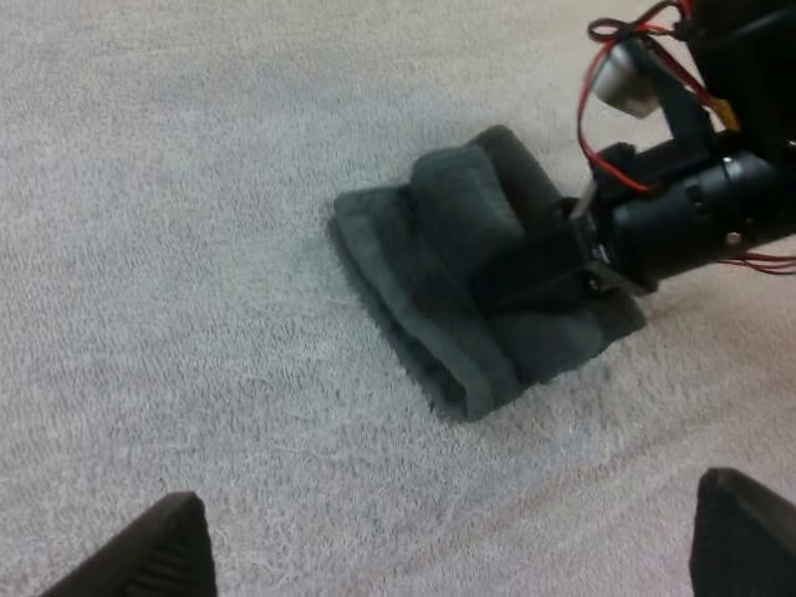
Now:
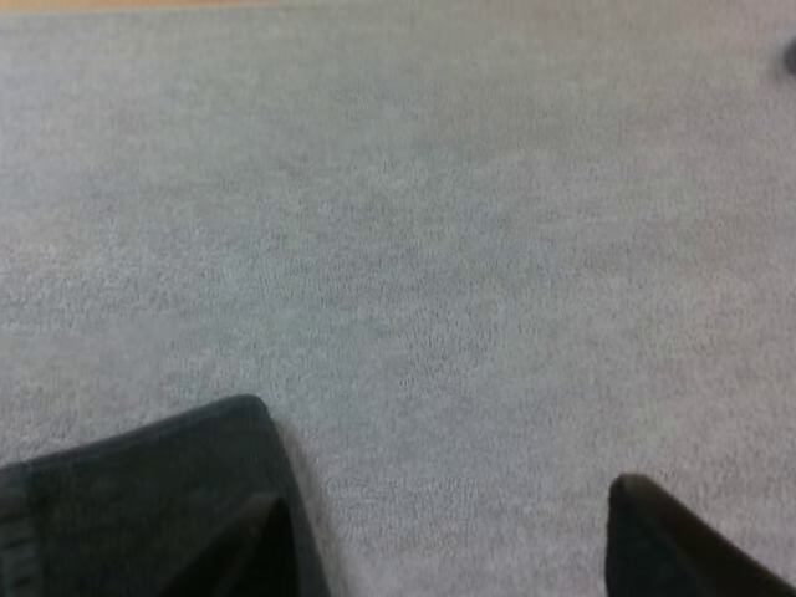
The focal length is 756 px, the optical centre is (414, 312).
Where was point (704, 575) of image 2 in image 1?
on the gripper
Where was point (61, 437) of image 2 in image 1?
out of view
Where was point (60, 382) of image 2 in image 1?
out of view
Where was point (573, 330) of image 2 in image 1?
[144, 174]
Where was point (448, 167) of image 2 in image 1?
out of view
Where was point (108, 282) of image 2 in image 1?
out of view
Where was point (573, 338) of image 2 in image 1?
[144, 184]
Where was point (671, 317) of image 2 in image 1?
[257, 157]
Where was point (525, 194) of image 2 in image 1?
[72, 29]
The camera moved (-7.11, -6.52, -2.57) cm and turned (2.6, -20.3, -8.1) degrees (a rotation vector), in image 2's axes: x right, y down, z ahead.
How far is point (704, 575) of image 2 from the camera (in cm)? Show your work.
Match in image 1: it moves with the camera, so can't triangulate
Depth ≈ 7.7 cm
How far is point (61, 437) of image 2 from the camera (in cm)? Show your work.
Match in image 1: out of view, so can't triangulate
Depth ≈ 34.1 cm
